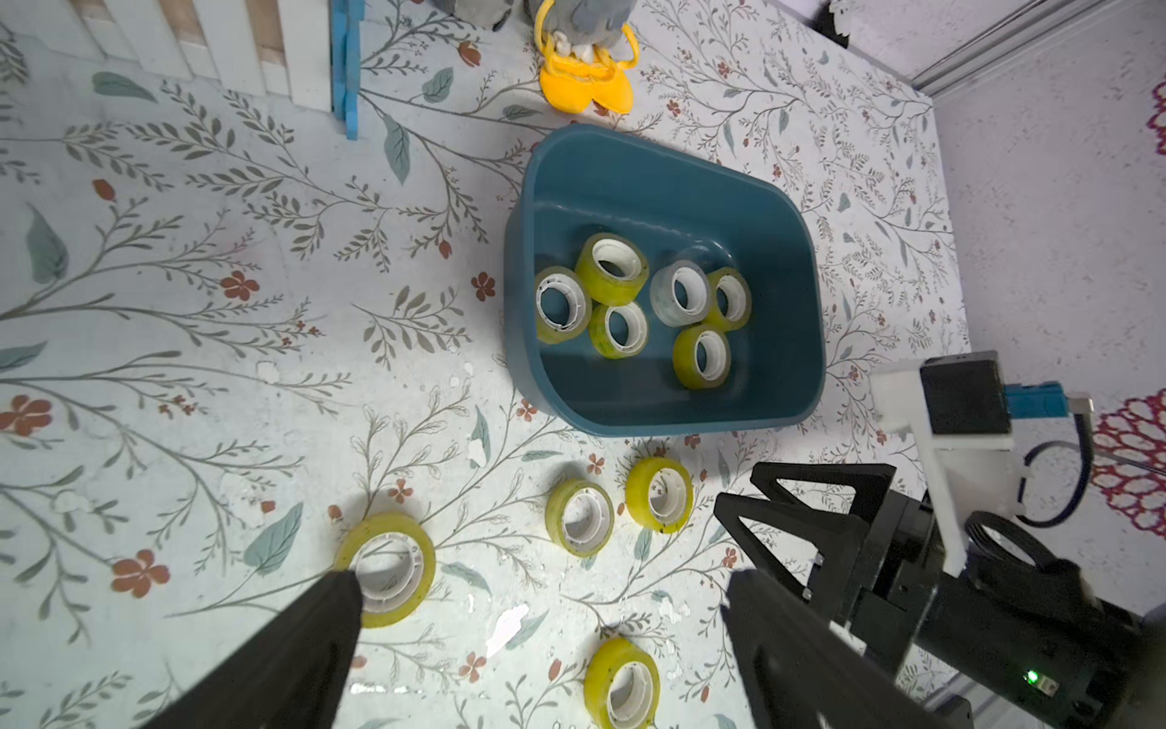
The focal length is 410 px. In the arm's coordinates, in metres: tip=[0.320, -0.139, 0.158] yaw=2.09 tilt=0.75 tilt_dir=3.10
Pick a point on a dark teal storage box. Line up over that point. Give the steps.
Dark teal storage box: at (605, 180)
Going straight down, the gripper lands at: (431, 490)
Error right in the image ≈ 0.102 m
Error up in the image ≈ 0.192 m
Image right, in the arm's axes = (cos(yaw), sin(yaw)) = (cos(2.09), sin(2.09)) = (-0.496, 0.868)
Image up, in the arm's axes = (-sin(yaw), cos(yaw)) = (-0.868, -0.496)
Move = error right × image right + error up × image up = 0.102 × (-0.496, 0.868) + 0.192 × (-0.868, -0.496) = (-0.217, -0.007) m
Target = tip + move = (0.320, -0.139) + (-0.217, -0.007) = (0.103, -0.146) m
Length of the move = √((-0.217)² + (-0.007)²) = 0.217 m
Already lined up (within 0.02 m)? 0.217 ≥ 0.02, so no
